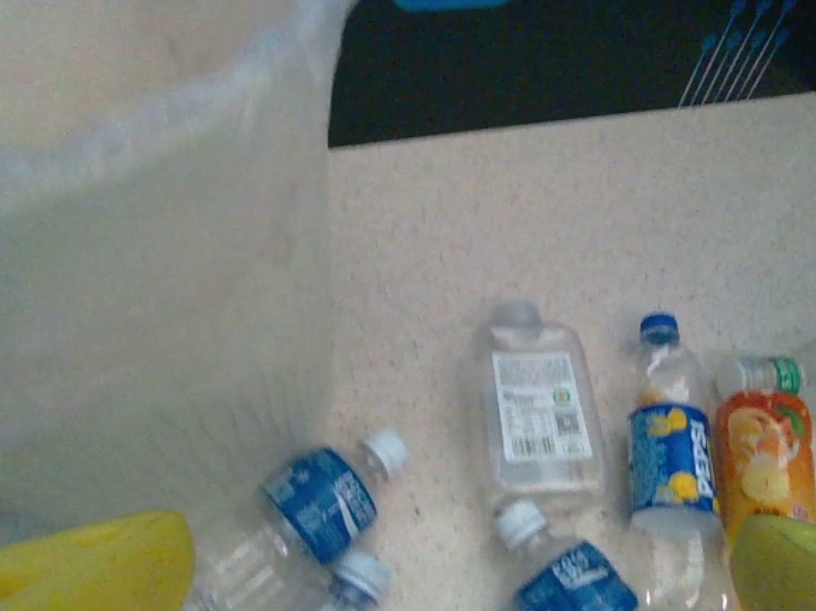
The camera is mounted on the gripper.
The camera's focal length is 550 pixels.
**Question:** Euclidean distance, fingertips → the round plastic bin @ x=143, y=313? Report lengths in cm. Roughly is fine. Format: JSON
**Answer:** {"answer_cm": 13}

